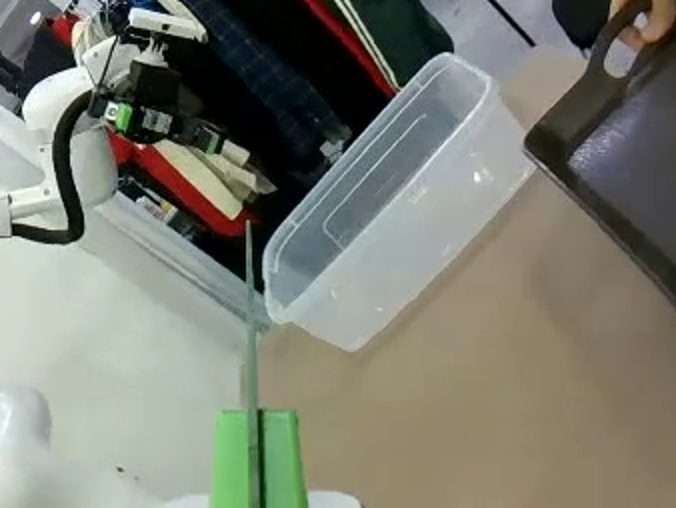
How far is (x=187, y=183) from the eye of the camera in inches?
80.91

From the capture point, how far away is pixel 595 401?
1.552ft

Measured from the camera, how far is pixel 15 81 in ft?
6.500

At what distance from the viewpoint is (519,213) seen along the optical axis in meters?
0.696

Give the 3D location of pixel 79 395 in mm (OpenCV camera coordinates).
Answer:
(-750, 416, 1984)

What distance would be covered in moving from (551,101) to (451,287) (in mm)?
248

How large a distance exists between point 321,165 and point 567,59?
1.199 metres

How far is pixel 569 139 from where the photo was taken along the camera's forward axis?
58.7 centimetres

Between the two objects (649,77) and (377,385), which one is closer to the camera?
(649,77)

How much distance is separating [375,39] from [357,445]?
1.260 meters

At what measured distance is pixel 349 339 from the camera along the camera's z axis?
749 mm

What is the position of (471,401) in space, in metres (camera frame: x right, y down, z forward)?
(0.111, 0.120, 0.578)

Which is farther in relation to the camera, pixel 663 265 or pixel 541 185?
pixel 541 185

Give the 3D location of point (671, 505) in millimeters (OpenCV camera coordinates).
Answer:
(196, 143, 371)

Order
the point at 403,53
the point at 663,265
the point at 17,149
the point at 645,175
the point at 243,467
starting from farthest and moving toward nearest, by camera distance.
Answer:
the point at 17,149 → the point at 403,53 → the point at 645,175 → the point at 663,265 → the point at 243,467

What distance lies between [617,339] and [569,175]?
14.2 centimetres

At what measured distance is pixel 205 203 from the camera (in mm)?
2073

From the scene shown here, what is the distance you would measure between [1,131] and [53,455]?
1.418 meters

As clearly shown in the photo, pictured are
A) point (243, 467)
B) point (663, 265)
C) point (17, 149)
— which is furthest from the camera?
point (17, 149)

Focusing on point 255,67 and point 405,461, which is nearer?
point 405,461

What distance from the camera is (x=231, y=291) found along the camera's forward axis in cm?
229.3

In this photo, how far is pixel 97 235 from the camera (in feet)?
6.410

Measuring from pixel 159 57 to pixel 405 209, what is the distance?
336 mm
